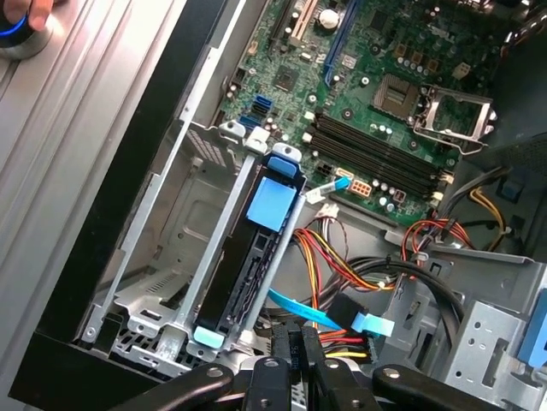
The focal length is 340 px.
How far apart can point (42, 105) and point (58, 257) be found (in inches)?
6.18

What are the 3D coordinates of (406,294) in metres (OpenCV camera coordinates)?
(0.118, 0.075, 0.300)

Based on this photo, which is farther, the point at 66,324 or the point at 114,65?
the point at 114,65

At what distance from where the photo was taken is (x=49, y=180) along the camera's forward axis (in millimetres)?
344

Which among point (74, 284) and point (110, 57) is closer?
point (74, 284)

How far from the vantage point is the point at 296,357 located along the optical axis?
0.13 meters

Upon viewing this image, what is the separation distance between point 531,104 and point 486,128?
0.04 meters

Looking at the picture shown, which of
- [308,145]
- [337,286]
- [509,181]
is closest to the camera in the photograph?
[337,286]

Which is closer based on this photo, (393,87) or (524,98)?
(524,98)

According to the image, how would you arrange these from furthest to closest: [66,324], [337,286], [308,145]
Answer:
[308,145] → [337,286] → [66,324]

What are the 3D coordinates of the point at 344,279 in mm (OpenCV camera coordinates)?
(62, 60, 293)

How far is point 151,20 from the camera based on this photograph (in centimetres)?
35.5

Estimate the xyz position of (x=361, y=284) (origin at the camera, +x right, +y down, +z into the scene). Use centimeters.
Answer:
(7.4, 6.3, 28.6)

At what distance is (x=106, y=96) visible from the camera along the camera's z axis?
13.78 inches

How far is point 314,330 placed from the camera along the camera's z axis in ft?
0.47

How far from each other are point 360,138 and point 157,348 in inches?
10.31

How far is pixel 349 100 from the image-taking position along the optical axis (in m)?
0.35

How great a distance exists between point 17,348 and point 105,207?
276 millimetres

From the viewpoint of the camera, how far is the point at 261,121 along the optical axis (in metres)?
0.34

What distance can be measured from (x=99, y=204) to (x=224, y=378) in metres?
0.12

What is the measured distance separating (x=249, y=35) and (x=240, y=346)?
292 millimetres

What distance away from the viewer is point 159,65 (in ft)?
0.58

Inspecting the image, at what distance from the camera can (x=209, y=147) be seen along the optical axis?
0.26 m
